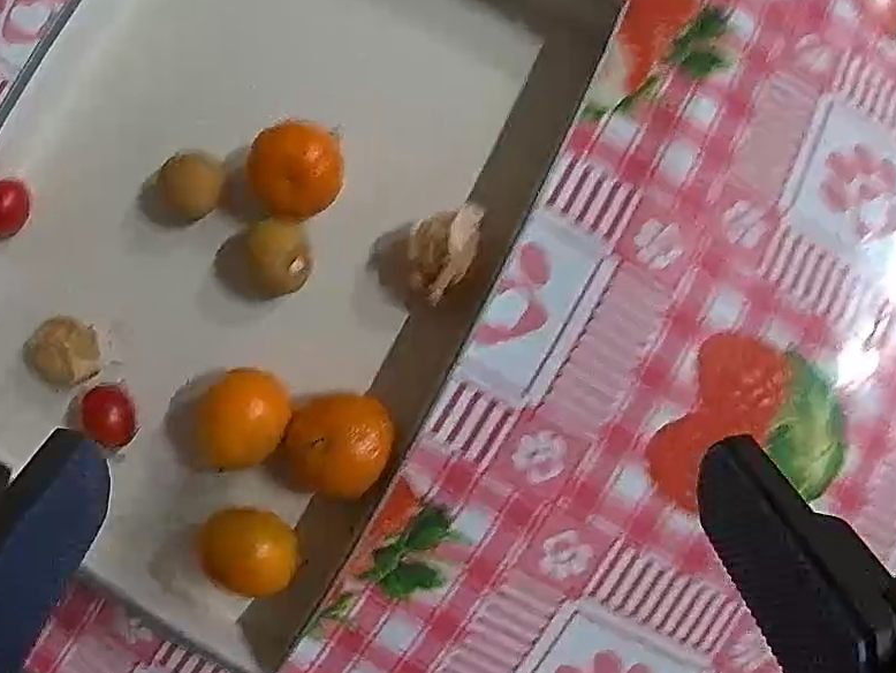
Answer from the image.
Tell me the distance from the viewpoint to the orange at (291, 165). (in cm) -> Somewhere near 24.6 centimeters.
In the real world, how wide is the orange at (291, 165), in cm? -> Close to 3.5 centimeters.
